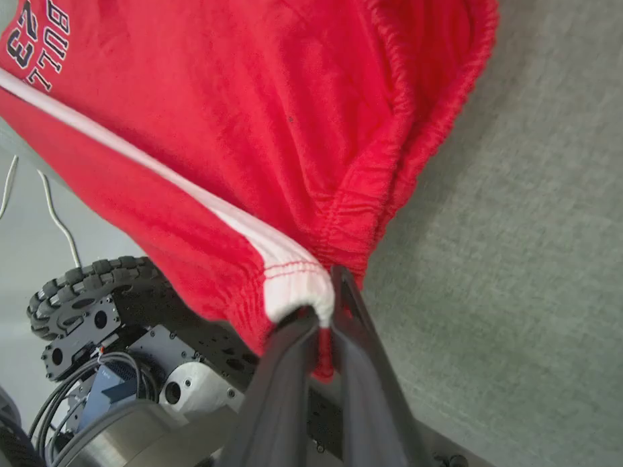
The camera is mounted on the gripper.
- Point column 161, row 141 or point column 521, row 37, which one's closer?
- point column 521, row 37
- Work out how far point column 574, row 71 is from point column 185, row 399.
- 46.6 centimetres
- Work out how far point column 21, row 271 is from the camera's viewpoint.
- 82.6 centimetres
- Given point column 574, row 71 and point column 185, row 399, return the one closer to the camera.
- point column 574, row 71
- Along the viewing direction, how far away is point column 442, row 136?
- 11.1 centimetres
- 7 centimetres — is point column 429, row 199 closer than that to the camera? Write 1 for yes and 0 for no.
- 0
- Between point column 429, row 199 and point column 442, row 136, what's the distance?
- 2.3 centimetres
